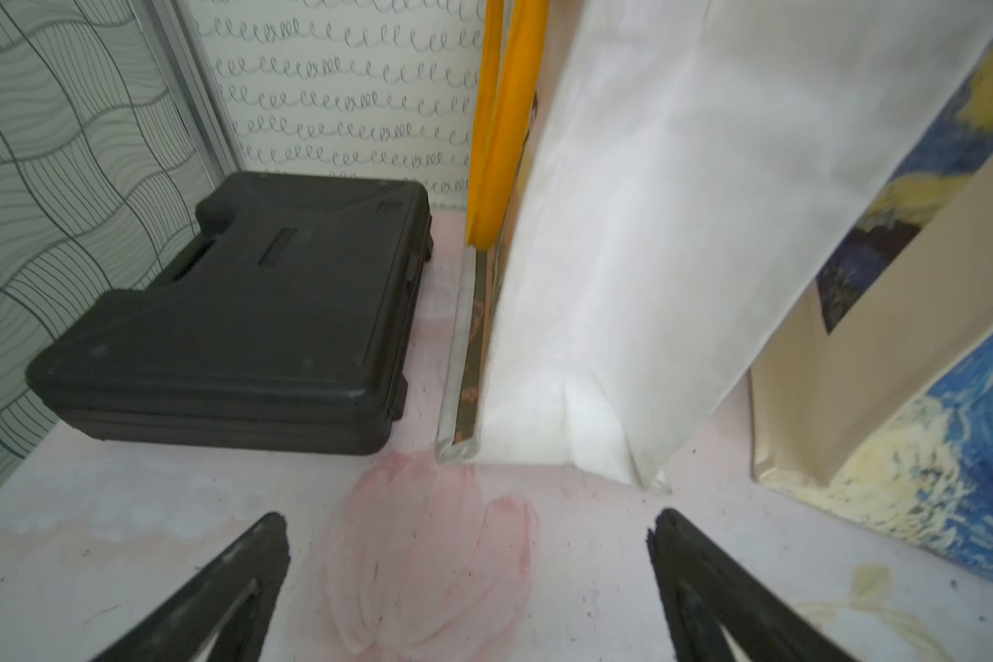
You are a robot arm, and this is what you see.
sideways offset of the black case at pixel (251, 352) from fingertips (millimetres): 115 to the left
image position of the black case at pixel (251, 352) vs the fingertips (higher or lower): higher
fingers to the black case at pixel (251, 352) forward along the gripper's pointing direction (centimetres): 11
